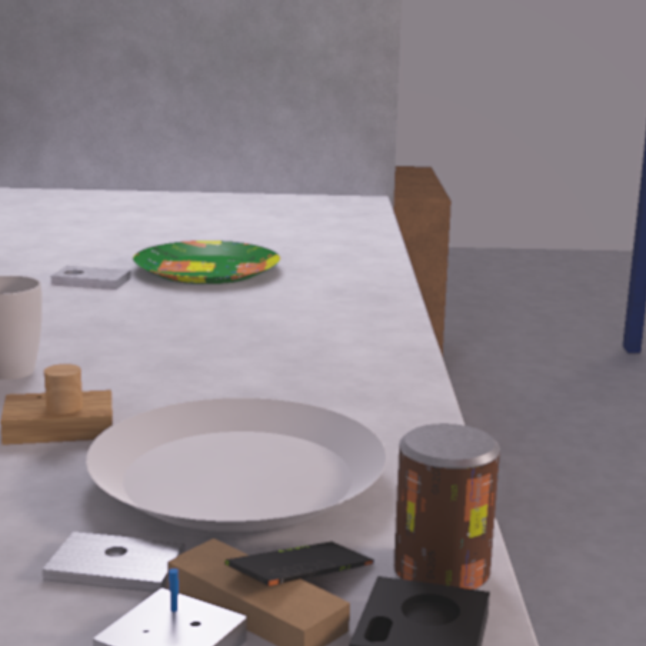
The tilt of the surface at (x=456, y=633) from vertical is 90°.
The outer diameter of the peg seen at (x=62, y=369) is 1.4 inches.
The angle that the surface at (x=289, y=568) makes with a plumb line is 75°.
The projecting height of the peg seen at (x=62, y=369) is 1.5 inches.
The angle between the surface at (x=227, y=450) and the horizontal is 0°.
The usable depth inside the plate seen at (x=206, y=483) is 0.9 inches.
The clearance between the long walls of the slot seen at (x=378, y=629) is 0.6 inches.
